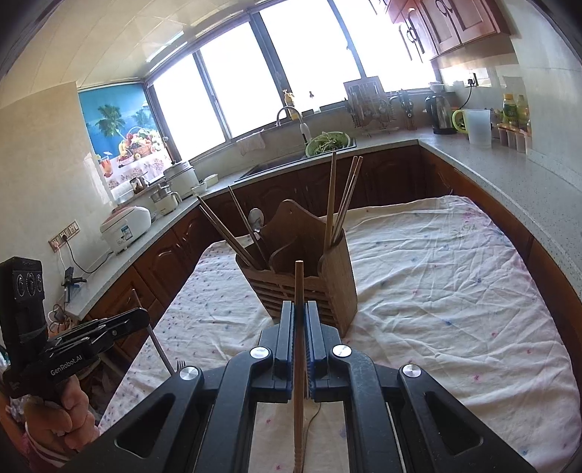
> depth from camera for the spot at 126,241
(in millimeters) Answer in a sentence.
The spot at 126,241 is at a depth of 1112 mm.
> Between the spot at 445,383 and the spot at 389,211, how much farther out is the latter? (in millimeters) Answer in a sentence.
From the viewpoint, the spot at 389,211 is farther than the spot at 445,383 by approximately 343 mm.
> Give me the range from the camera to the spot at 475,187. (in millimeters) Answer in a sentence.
From where the picture was taken, the spot at 475,187 is about 492 mm away.
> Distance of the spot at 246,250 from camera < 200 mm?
No
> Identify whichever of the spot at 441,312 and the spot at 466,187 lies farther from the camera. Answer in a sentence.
In this photo, of the spot at 441,312 and the spot at 466,187, the more distant one is the spot at 466,187.
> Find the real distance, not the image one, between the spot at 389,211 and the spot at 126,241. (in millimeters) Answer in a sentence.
The estimated distance from the spot at 126,241 to the spot at 389,211 is 1356 mm.
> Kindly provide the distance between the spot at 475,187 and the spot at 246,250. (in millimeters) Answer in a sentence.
The actual distance between the spot at 475,187 and the spot at 246,250 is close to 642 mm.
